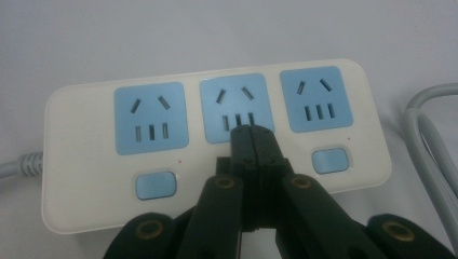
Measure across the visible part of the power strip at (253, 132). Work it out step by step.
True span ≈ 16.3 cm
Opposite edges: (45, 163), (376, 114)
Span in the image = √((376 - 45)² + (163 - 114)²) = 335 px
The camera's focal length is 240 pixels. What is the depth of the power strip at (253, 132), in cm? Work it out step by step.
Depth = focal length × true span / span in the image = 240 × 16.3 / 335 = 11.7 cm
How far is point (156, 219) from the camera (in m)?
0.060
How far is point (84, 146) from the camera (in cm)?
10.8
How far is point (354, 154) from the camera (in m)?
0.116
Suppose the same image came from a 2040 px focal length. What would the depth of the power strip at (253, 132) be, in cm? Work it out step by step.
Depth = focal length × true span / span in the image = 2040 × 16.3 / 335 = 99.3 cm
